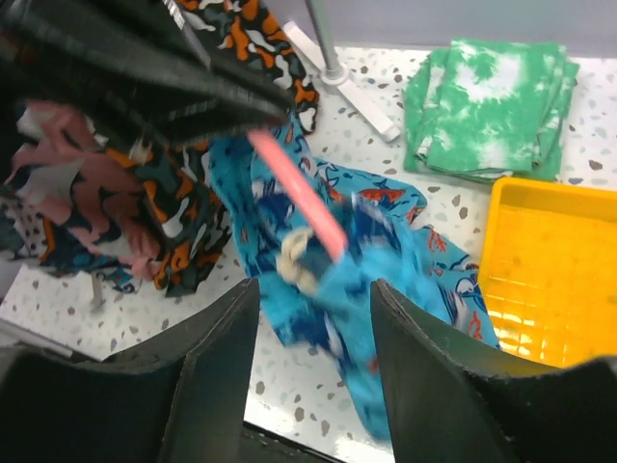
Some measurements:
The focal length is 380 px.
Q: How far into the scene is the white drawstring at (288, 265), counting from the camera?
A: Roughly 28.6 centimeters
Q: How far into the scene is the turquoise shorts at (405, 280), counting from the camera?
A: Roughly 17.4 centimeters
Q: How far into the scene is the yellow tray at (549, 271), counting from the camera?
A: Roughly 52.4 centimeters
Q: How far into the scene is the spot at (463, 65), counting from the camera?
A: Roughly 62.0 centimeters
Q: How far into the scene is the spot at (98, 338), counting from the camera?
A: Roughly 66.6 centimeters
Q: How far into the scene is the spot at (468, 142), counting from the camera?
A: Roughly 57.8 centimeters
